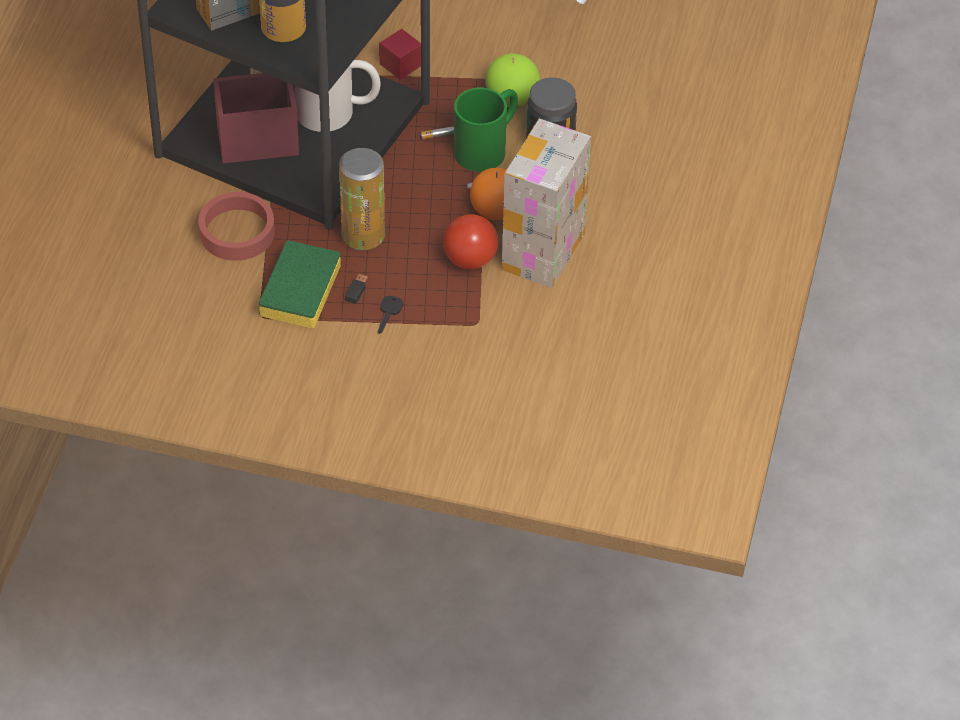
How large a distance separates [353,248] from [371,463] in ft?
1.069

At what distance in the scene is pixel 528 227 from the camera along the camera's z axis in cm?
332.4

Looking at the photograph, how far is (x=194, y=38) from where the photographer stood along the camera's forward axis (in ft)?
10.869

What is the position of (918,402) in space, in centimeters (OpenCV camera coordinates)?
(67.1, 6.5, 427.5)

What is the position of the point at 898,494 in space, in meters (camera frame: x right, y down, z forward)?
(0.624, 0.200, 4.164)

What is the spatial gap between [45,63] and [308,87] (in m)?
0.506

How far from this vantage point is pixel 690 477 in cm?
321.1

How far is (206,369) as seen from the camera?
3.302 m

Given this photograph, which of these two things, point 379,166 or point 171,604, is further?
point 171,604

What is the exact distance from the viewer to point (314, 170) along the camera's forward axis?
3484 millimetres

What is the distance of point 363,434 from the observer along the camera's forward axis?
3244 millimetres

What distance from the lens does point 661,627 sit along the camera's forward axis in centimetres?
400.8

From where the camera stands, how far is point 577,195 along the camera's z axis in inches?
131.79

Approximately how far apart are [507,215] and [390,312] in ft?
0.603

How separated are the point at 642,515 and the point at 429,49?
701mm

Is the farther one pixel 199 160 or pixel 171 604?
pixel 171 604

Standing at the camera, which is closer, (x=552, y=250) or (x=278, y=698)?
(x=552, y=250)
